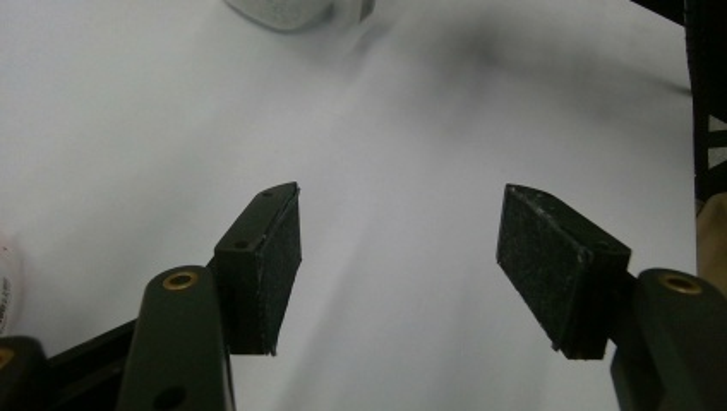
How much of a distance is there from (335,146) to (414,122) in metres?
0.059

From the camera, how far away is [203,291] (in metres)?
0.066

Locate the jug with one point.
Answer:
[283,12]

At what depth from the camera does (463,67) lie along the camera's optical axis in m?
0.284

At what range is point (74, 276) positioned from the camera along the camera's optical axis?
0.166 metres

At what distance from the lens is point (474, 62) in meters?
0.289

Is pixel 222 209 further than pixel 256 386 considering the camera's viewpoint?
Yes

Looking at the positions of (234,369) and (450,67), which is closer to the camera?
(234,369)

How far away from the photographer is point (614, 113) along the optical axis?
0.293m

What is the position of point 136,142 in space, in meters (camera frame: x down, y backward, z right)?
(-0.034, -0.203, -0.125)

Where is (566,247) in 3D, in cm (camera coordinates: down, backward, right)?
(0.8, -7.5, 4.1)

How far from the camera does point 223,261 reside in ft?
0.236

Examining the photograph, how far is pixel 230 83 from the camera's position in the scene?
0.768 feet

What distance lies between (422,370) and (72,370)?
0.150 metres

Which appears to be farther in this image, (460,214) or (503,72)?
(503,72)

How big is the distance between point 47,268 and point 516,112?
293 millimetres

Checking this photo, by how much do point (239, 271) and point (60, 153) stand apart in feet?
0.601

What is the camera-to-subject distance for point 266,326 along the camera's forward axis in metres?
0.076
